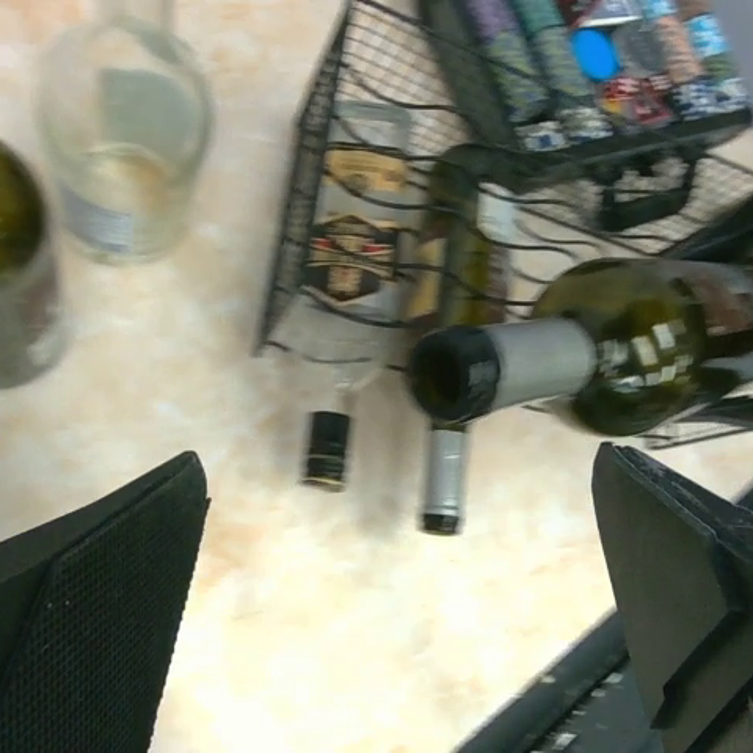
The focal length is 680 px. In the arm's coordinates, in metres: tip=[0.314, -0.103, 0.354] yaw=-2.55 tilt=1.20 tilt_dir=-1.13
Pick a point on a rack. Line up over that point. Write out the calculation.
Rack: pixel (358, 206)
Where the gripper would land: (225, 545)
Gap right in the picture ≈ 0.061 m
Gap up in the picture ≈ 0.223 m
Picture right, in the arm's axes = (cos(yaw), sin(yaw)) = (cos(-2.55), sin(-2.55)) = (-0.830, -0.558)
Picture up, in the arm's axes = (-sin(yaw), cos(yaw)) = (0.558, -0.830)
Move = gap right * picture right + gap up * picture up = 0.061 * (-0.830, -0.558) + 0.223 * (0.558, -0.830) = (0.074, -0.219) m
Target = tip + move = (0.314, -0.103) + (0.074, -0.219) = (0.388, -0.322) m
Length of the move = sqrt(0.074^2 + (-0.219)^2) = 0.231 m
Lined up to begin with (within 0.02 m)? 0.231 >= 0.02, so no
